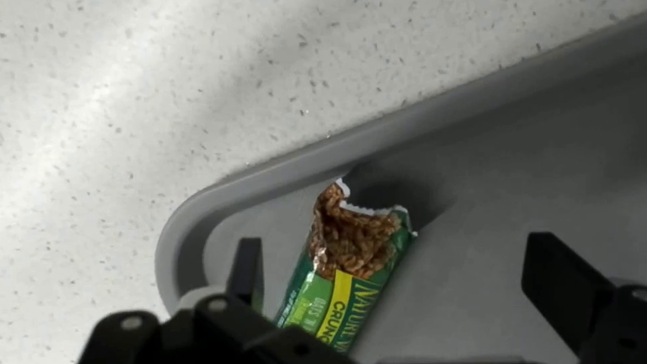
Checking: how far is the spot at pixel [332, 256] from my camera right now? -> 21.5 centimeters
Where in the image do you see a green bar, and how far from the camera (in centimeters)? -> [351, 258], 21.4 centimeters
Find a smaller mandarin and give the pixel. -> I can't see the smaller mandarin here.
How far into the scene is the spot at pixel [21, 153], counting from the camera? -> 24.3 centimeters
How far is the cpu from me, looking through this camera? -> I can't see the cpu here.
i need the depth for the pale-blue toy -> I can't spot any pale-blue toy.
